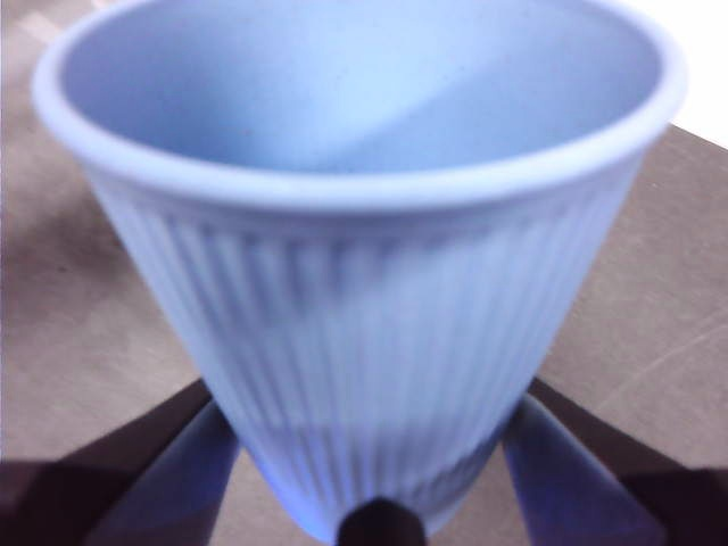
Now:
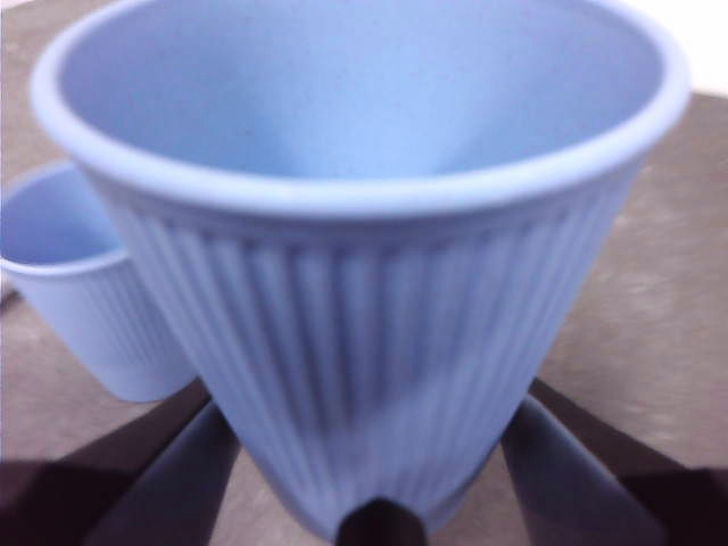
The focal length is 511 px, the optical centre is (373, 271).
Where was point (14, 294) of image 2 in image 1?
hidden
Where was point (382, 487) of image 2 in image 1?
moved
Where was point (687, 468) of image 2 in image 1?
on the gripper
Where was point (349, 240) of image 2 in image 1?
moved
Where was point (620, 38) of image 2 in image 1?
moved
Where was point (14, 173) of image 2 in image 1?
hidden
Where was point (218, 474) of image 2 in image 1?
on the gripper
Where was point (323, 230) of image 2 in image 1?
moved
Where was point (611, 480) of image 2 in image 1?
on the gripper
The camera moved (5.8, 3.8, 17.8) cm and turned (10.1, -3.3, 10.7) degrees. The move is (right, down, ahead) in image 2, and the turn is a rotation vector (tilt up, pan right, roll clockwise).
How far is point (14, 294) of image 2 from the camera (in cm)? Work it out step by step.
Match in image 1: hidden, so can't triangulate
Depth ≈ 32.8 cm
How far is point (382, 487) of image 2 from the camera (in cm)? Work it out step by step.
Match in image 1: it moved, so can't triangulate
Depth ≈ 7.9 cm
